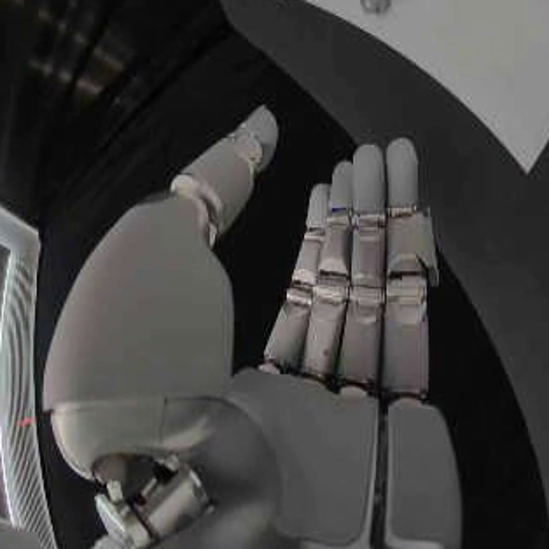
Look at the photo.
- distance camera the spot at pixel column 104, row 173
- 4.4 feet.
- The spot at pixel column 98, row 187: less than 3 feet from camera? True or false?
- False.
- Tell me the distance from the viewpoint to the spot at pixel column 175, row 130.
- 4.0 feet.
